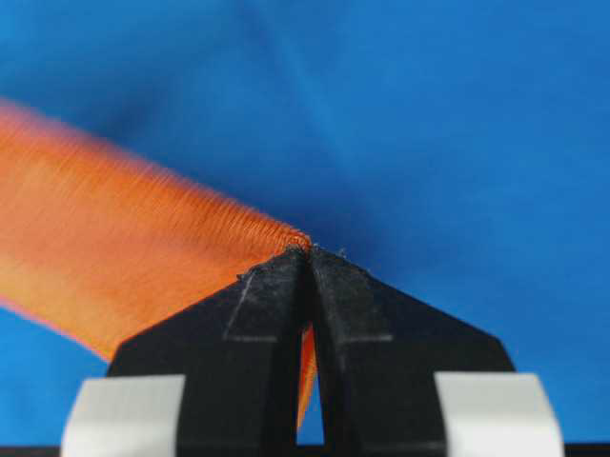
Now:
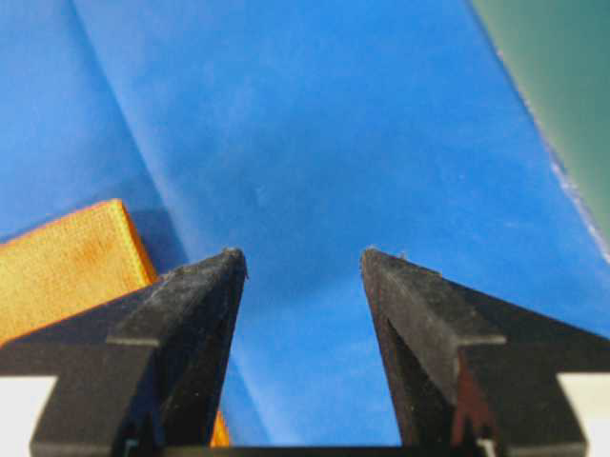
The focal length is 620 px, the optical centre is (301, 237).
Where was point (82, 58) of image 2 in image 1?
out of view
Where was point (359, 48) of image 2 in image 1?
out of view
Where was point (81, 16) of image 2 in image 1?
out of view
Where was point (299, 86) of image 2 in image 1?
out of view
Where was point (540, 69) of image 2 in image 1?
out of view
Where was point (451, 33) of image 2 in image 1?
out of view
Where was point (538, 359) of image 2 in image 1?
on the gripper
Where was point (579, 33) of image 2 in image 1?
out of view
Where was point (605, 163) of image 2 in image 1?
out of view
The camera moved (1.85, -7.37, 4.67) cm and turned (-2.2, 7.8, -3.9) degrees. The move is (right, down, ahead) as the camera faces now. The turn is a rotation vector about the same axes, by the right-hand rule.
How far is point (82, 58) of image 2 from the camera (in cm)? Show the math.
Same point in image 1: out of view, so can't triangulate
Depth ≈ 27.2 cm
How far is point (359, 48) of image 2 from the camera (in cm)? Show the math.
Same point in image 1: out of view, so can't triangulate
Depth ≈ 27.8 cm
